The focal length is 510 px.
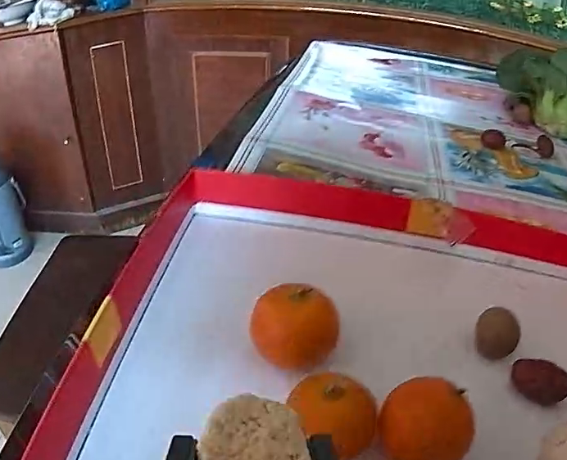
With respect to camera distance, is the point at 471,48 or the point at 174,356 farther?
the point at 471,48

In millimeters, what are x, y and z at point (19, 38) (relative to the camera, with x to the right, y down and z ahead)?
(-737, -589, 1246)

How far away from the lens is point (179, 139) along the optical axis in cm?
157.1

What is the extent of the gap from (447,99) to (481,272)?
34.6 centimetres

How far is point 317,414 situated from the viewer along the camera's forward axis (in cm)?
15.4

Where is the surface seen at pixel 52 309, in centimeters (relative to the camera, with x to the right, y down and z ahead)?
(-31.9, 10.2, 63.9)

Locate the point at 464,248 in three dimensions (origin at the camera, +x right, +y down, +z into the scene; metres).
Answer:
(0.106, 0.008, 0.284)

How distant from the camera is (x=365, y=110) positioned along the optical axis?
492 mm

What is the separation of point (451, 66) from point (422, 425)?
632 millimetres

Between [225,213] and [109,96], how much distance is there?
1300mm

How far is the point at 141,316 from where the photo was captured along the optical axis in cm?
22.0

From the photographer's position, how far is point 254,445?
9.8cm

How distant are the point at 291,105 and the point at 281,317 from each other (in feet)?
1.039

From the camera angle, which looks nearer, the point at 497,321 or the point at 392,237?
the point at 497,321

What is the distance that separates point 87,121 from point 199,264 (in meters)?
1.345

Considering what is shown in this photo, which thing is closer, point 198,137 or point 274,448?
point 274,448

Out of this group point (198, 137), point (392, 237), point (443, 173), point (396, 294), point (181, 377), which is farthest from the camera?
point (198, 137)

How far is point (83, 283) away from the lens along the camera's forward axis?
2.255 feet

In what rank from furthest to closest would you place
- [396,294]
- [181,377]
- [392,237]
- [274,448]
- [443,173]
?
[443,173] → [392,237] → [396,294] → [181,377] → [274,448]

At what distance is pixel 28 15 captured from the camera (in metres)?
1.243

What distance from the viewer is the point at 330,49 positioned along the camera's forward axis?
681mm

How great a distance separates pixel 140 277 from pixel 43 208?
5.148 feet

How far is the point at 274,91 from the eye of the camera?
0.510 metres
